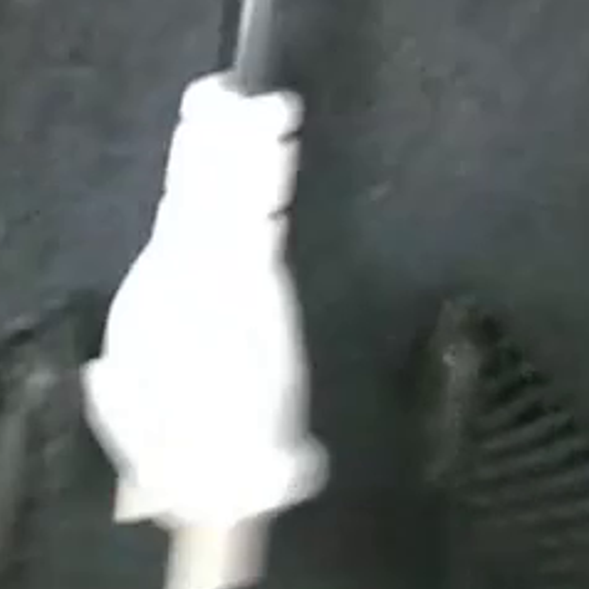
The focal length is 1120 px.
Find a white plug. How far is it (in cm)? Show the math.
Pixel: (196, 384)
Opposite edges: (105, 345), (300, 331)
Apparent span = sqrt((300 - 105)^2 + (345 - 331)^2) = 196 px
True span ≈ 2.0 cm
Depth = focal length * true span / apparent span = 1120 * 2.0 / 196 = 11.4 cm
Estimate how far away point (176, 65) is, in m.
0.110
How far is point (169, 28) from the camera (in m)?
0.109
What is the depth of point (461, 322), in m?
0.114
